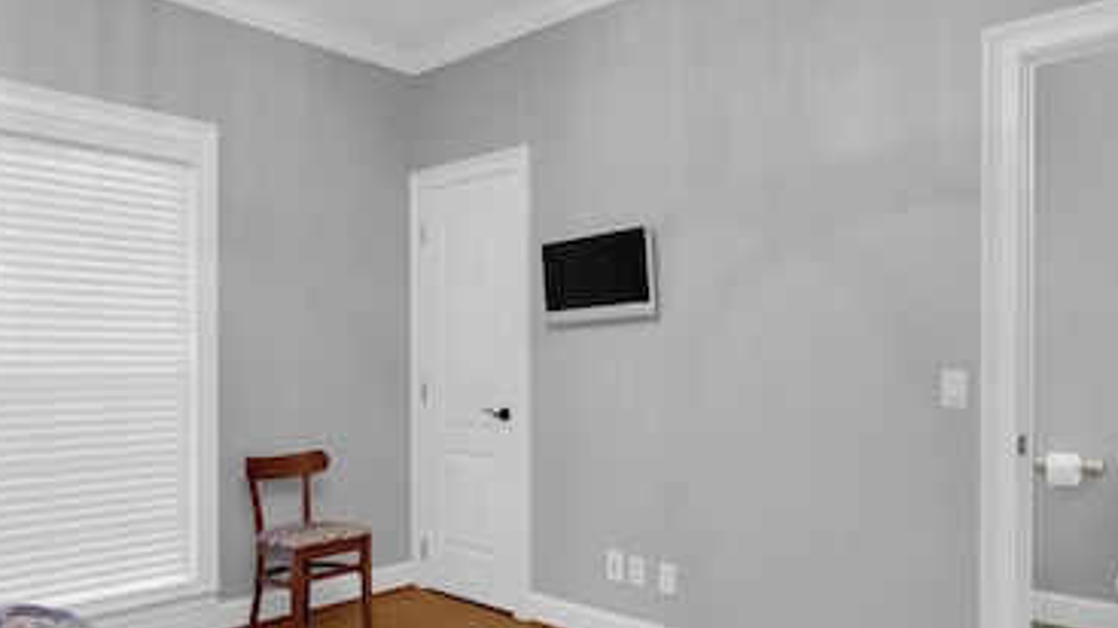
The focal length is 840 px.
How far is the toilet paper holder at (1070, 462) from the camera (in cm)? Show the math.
Opposite edges: (1033, 463), (1105, 467)
Physical span ≈ 32.8 cm
Span in pixels = sqrt((1105 - 1033)^2 + (467 - 463)^2) = 72 px
Distance = focal length * physical span / span in pixels = 840 * 32.8 / 72 = 382.7 cm
